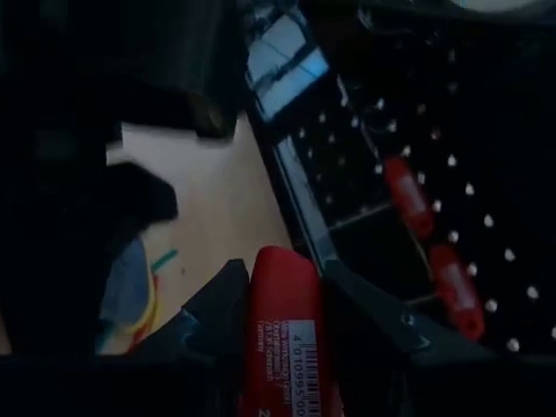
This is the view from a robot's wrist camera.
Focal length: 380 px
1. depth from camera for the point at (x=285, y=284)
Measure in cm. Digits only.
9.2
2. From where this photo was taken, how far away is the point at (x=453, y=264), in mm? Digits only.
312
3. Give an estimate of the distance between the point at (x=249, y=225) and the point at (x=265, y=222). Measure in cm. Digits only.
2.9
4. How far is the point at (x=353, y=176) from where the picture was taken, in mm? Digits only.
423
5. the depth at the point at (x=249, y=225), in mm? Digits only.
396
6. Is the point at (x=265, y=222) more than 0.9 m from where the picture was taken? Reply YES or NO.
NO
